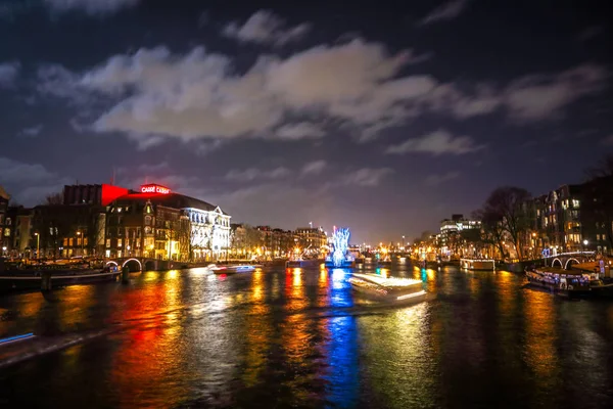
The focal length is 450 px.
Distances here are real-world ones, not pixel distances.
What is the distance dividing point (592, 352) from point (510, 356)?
3.94m

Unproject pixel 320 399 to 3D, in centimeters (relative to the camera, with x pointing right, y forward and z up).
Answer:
(40, 1298, -567)

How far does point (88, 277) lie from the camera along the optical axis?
229ft

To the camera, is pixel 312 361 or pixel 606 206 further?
pixel 606 206

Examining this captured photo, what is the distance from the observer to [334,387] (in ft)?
46.4

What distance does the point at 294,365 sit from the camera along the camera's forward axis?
55.3 feet

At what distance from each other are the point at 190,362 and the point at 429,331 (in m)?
12.8

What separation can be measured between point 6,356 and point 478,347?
2025 cm

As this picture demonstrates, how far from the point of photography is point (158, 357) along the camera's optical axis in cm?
1831

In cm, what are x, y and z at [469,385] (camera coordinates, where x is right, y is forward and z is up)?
(522, 1426, -581)

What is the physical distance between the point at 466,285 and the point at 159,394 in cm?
5162

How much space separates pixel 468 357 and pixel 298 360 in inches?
273

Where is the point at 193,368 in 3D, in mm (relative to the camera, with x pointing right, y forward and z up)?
(-4188, 16516, -6083)

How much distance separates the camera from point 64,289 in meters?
57.0

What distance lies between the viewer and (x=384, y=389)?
1391cm

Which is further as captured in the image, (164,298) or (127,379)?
(164,298)

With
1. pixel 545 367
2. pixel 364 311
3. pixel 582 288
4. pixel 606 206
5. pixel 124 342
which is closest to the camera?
pixel 545 367

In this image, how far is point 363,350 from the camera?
19359 millimetres

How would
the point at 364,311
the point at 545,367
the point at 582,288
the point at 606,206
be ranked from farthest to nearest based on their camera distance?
the point at 606,206 > the point at 582,288 > the point at 364,311 > the point at 545,367

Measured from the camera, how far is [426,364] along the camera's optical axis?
1694 centimetres

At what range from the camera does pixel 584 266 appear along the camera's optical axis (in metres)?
66.4

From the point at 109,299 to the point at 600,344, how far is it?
131ft

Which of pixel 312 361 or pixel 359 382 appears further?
pixel 312 361
